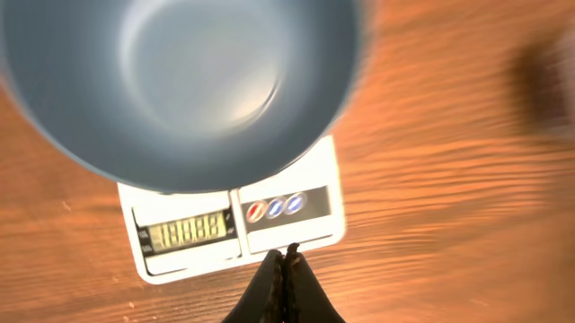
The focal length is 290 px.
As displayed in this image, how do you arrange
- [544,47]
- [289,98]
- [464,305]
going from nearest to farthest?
[289,98] < [464,305] < [544,47]

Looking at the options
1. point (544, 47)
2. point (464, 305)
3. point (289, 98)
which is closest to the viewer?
point (289, 98)

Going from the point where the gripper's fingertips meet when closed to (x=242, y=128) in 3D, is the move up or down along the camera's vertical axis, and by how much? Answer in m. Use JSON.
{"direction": "up", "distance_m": 0.056}

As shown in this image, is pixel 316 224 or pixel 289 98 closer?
pixel 289 98

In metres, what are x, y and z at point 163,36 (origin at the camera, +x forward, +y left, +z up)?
(0.188, 0.081, 0.082)

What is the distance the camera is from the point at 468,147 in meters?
0.259

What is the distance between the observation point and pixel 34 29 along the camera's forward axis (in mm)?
137

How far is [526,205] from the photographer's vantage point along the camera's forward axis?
26.4cm

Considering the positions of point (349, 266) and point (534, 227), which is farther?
point (534, 227)

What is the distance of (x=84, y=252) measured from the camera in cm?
21.5

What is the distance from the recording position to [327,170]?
220 millimetres

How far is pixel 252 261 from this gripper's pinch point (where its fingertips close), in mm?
131

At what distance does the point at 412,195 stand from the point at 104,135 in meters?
0.229

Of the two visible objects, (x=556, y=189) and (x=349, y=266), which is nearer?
(x=349, y=266)

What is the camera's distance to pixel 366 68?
0.819ft

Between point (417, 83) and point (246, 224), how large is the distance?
0.618 feet

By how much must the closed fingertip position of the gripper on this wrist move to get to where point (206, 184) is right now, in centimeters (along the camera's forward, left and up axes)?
(4.1, 3.8, 2.3)

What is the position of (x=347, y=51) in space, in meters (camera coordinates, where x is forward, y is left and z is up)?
(0.151, -0.030, 0.058)

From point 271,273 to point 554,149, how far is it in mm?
322

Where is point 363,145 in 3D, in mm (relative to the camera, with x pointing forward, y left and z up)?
(246, -63, 14)

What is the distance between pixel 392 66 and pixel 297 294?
236 mm

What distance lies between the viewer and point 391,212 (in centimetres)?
24.7

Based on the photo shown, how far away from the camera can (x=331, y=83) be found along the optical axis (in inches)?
6.34

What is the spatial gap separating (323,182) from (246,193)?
58 millimetres

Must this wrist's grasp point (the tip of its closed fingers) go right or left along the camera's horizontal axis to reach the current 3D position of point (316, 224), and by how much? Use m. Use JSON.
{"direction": "right", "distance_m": 0.022}

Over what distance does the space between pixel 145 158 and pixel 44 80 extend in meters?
0.057

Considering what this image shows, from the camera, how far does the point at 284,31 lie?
196 millimetres
